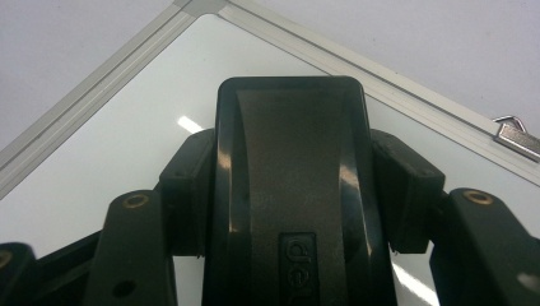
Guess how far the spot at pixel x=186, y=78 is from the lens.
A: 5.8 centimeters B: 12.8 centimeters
B: 12.8 centimeters
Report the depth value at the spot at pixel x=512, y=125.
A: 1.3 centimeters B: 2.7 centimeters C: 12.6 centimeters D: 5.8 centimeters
C: 12.6 centimeters
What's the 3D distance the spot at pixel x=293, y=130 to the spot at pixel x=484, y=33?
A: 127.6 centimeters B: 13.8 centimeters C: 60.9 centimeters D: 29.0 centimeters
B: 13.8 centimeters
